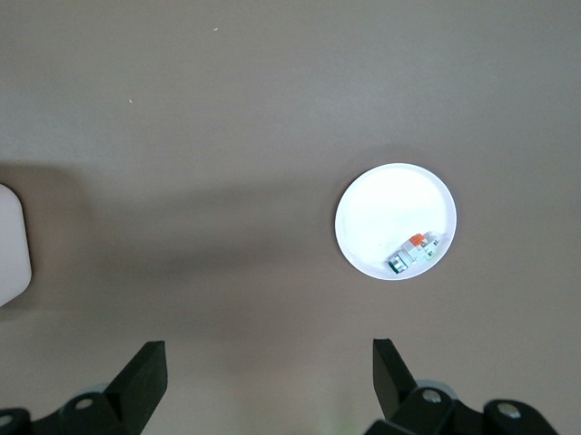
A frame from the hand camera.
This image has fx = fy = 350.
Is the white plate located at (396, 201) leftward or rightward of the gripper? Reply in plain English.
Relative to the gripper, the white plate located at (396, 201) is on the right.
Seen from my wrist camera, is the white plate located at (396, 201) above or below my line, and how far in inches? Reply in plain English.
The vertical component of the white plate located at (396, 201)'s offset from the gripper axis, in the wrist image, is 1.7 inches up.
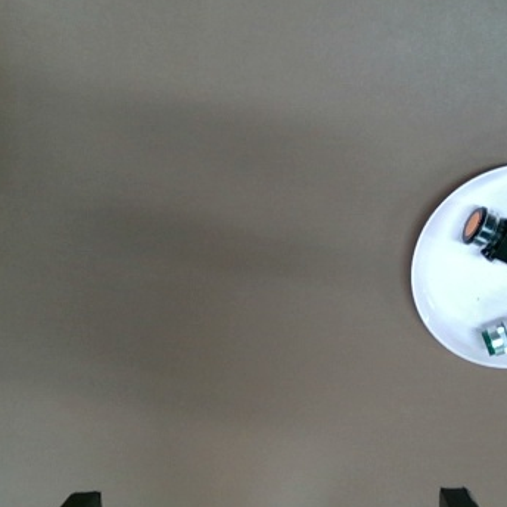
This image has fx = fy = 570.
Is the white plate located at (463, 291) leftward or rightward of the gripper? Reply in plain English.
Relative to the gripper, the white plate located at (463, 291) is on the right.
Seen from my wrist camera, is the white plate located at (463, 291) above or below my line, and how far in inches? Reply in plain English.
The vertical component of the white plate located at (463, 291)'s offset from the gripper axis, in the wrist image, is 0.8 inches up.
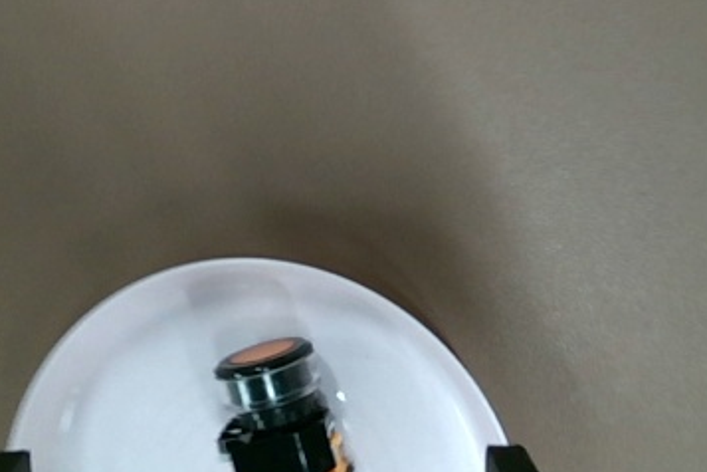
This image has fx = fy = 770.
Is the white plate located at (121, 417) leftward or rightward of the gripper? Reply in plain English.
Relative to the gripper, the white plate is on the left.
